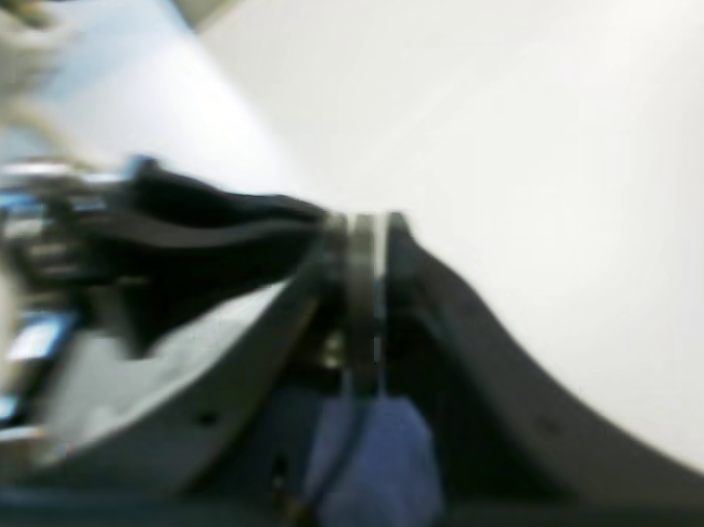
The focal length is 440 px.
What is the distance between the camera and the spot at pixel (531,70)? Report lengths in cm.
It's roughly 38.6 cm from the lens.

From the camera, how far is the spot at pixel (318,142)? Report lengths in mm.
It's 417 mm away.

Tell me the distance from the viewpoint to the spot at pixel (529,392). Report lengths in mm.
61 mm or so.

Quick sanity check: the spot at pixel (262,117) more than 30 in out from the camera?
nope

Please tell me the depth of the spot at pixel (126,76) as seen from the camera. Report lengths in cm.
That's 54.5 cm.

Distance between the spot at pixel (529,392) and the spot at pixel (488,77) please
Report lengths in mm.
They're about 396 mm apart.

